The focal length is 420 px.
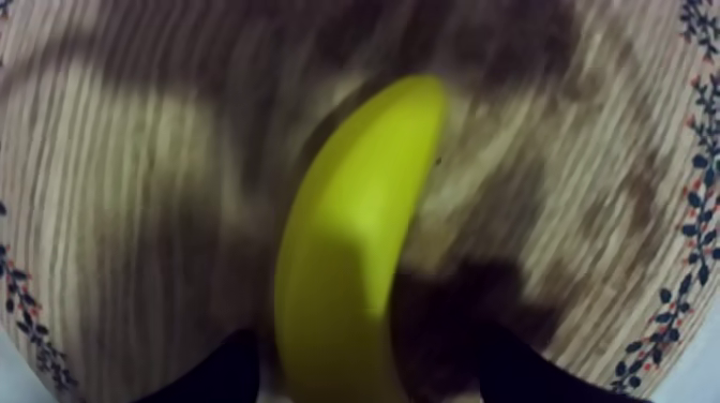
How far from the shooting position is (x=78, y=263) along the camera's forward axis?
124 millimetres

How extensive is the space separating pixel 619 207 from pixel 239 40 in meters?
0.13

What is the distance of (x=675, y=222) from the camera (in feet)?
0.40

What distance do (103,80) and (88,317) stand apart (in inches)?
3.51

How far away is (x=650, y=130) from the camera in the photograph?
114mm

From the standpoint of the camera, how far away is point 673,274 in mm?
129

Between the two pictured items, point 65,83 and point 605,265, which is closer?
point 65,83

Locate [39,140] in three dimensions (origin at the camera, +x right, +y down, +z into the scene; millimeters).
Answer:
(-112, -23, 112)

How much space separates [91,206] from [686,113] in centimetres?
21.1

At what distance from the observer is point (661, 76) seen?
0.11 m

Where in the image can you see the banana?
(354, 247)

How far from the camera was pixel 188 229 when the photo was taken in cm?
12.1

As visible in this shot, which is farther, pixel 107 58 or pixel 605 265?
pixel 605 265

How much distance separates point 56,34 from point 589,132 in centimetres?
17.7

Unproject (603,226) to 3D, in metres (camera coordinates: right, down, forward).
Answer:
(0.083, 0.007, 0.123)

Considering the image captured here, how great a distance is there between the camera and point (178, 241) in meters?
0.12

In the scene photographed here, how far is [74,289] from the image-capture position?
127 millimetres
